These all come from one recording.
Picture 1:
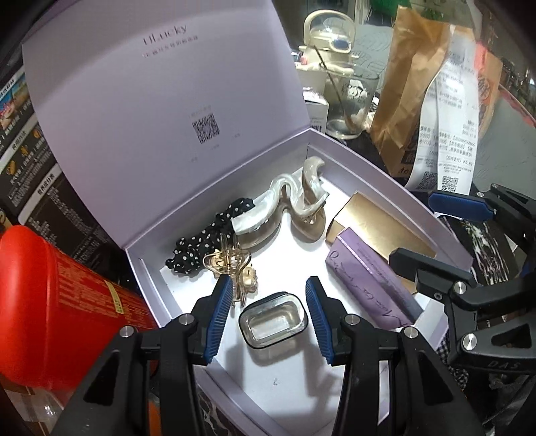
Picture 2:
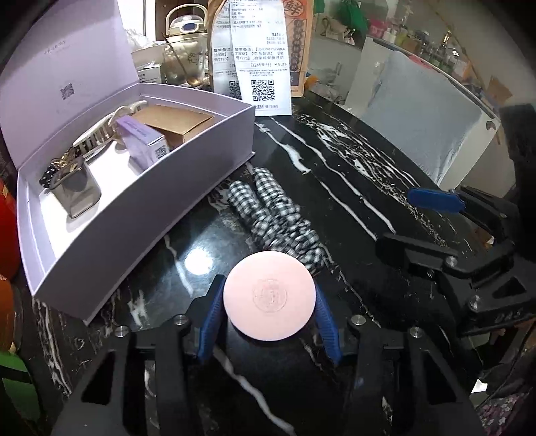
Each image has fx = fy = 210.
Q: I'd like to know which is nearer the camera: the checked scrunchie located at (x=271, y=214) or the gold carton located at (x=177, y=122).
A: the checked scrunchie
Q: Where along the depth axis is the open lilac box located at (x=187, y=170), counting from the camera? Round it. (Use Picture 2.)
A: 14 centimetres
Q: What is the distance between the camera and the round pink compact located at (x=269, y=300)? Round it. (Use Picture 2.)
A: 10 centimetres
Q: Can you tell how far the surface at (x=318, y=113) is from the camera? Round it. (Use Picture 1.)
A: 23 centimetres
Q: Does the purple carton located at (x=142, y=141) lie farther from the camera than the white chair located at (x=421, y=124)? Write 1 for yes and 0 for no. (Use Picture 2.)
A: 0
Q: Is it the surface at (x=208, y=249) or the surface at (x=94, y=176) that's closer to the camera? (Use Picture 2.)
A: the surface at (x=208, y=249)
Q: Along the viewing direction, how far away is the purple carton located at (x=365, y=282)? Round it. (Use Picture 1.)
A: 14 centimetres
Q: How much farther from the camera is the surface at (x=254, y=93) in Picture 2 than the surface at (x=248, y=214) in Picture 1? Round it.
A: 6 centimetres
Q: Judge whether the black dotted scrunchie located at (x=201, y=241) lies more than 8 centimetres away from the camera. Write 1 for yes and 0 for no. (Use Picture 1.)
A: 1
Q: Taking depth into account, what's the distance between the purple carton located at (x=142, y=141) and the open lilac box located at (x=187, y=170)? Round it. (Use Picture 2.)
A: 5 centimetres
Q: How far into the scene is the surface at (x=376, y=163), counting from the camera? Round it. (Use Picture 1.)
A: 26 centimetres
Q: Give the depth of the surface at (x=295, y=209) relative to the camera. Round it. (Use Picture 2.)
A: 14 centimetres
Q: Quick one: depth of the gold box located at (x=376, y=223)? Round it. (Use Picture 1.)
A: 16 centimetres
